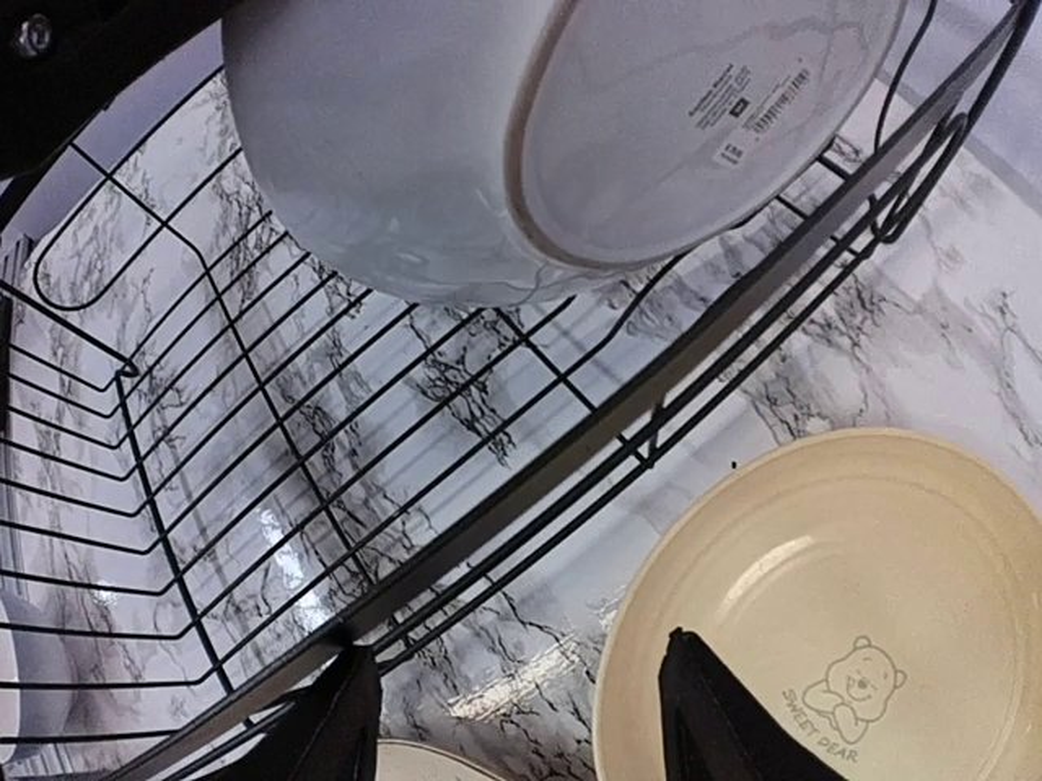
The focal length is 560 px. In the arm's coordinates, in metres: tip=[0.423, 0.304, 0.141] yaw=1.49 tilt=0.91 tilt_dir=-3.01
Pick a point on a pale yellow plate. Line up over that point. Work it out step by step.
Pale yellow plate: pixel (858, 573)
Spot straight below the gripper: (597, 639)
Gap right in the picture ≈ 0.106 m
Gap up in the picture ≈ 0.014 m
Picture right, in the arm's axes = (cos(yaw), sin(yaw)) = (cos(1.49), sin(1.49)) = (0.081, 0.997)
Picture up, in the arm's axes = (-sin(yaw), cos(yaw)) = (-0.997, 0.081)
Move = gap right × picture right + gap up × picture up = 0.106 × (0.081, 0.997) + 0.014 × (-0.997, 0.081) = (-0.005, 0.107) m
New position = tip + move = (0.423, 0.304) + (-0.005, 0.107) = (0.418, 0.411) m
Distance to move = √((-0.005)² + 0.107²) = 0.107 m
Lined up before moving (within 0.02 m)? 0.107 ≥ 0.02, so no
